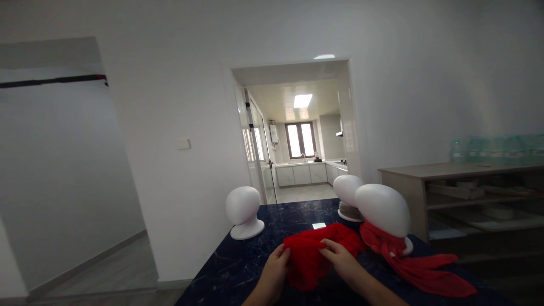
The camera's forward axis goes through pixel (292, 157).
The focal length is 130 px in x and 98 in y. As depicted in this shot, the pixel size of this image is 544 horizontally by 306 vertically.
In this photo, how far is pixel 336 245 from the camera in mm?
403

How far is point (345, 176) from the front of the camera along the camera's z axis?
741 mm

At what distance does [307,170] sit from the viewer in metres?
3.794

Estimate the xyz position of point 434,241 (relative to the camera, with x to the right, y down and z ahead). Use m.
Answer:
(0.829, 0.653, 0.780)

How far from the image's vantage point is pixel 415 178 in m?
0.742

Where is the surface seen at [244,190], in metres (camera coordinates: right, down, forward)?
(-0.243, 0.221, 0.677)

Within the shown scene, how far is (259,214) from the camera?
864 millimetres

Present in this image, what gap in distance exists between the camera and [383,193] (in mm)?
474

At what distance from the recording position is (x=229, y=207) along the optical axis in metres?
0.627

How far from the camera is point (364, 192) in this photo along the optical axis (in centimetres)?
51.3

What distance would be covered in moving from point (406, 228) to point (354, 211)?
257mm

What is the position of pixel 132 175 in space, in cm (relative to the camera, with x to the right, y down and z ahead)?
(-122.5, 18.5, 102.3)

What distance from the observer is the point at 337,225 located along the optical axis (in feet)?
2.027

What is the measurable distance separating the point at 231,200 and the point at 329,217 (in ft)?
1.751
